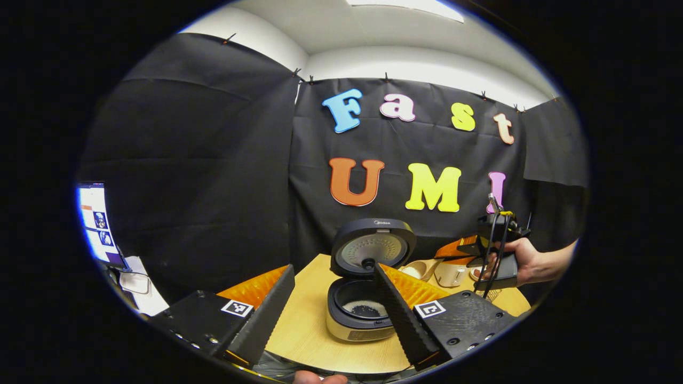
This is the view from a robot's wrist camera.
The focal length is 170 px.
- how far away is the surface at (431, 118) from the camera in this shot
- About 0.831 m.
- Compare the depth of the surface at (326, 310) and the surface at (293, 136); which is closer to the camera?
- The surface at (326, 310).
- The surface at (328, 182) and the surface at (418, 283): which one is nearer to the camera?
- The surface at (418, 283).
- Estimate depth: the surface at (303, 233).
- About 1.004 m.
